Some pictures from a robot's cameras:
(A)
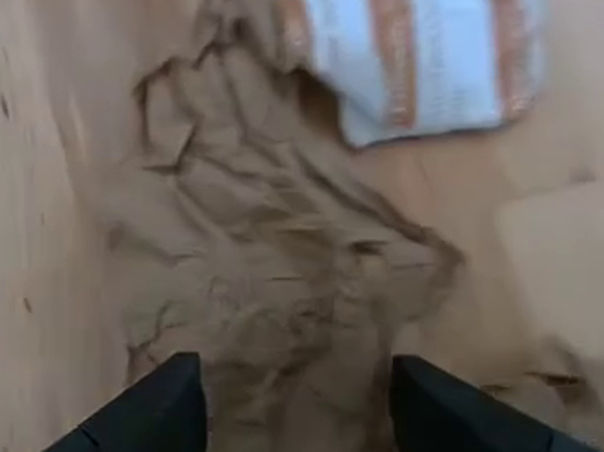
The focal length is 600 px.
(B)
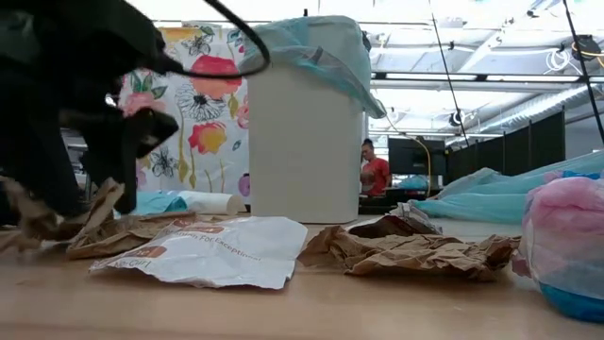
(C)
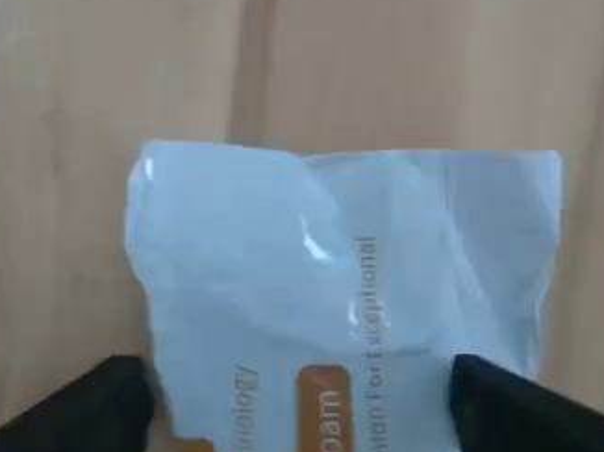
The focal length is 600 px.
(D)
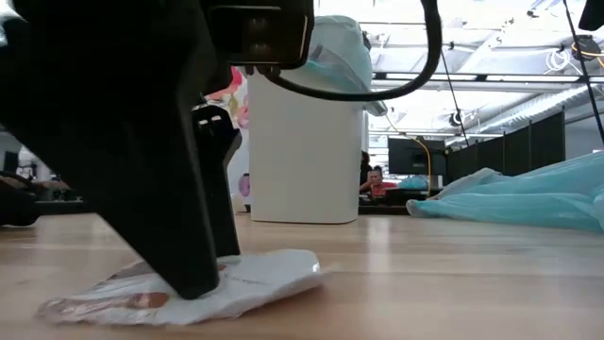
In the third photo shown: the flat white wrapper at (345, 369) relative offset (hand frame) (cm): right by 1, up by 1, back by 1
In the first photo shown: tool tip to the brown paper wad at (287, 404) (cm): 2
